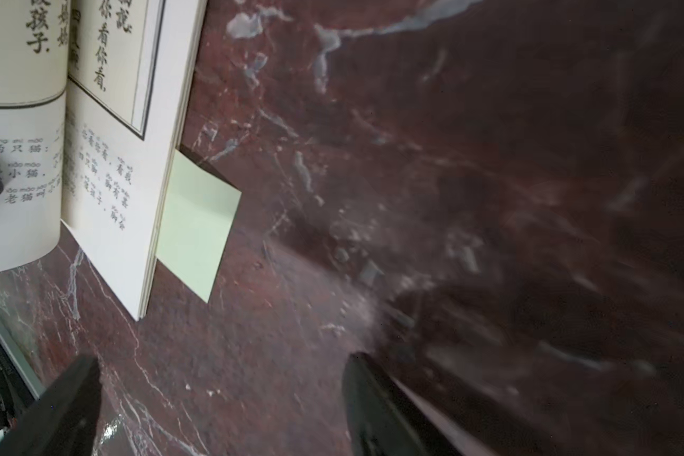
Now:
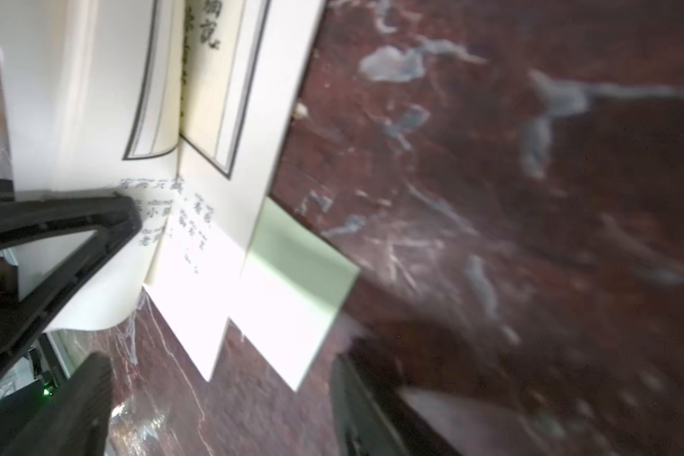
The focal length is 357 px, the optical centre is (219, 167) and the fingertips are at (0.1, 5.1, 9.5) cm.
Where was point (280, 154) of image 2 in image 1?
[182, 101]
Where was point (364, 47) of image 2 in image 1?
[228, 14]
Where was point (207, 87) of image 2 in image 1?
[123, 65]
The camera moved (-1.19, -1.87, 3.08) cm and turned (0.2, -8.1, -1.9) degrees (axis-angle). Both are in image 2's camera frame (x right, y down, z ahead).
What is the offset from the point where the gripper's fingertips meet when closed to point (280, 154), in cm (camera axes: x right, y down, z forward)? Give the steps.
Same point in image 1: (182, 101)
Lens distortion: small, but non-square pixels can throw off triangulation
Estimated depth ≈ 10.0 cm
Right of the camera = (x − centre x) × depth / focal length = (280 − 219) × 10.0 / 357 = 1.7 cm
Down from the camera = (y − centre y) × depth / focal length = (154 − 167) × 10.0 / 357 = -0.4 cm
From the fingertips = (right, down, depth) − fingertips = (1.7, -0.4, 10.0) − (0.1, 5.1, 9.5) = (1.6, -5.5, 0.5) cm
Is that point where the fingertips would close? no
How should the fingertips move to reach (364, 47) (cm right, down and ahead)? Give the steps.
Same point in image 1: (228, 14)
Lens distortion: small
Without the rotation = (228, 14) rotated by (-0.2, 8.1, 1.9) degrees = (284, 14)
Parallax in x = 284 − 364 = -80 px
Pixels from centre = 284 − 219 = 65 px
Depth = (focal length × move right − pixels from centre × move ahead) / parallax = (357 × (-1.19) − 65 × 3.08) / (-80) = (-424.83 − 200.2) / (-80) = -625.03 / (-80) = 7.8 cm
Right of the camera ≈ 3.2 cm
Down from the camera ≈ -2.4 cm
From the fingertips = (right, down, depth) − fingertips = (3.2, -2.4, 7.8) − (0.1, 5.1, 9.5) = (3.1, -7.5, -1.7) cm
Is that point where the fingertips would close? no
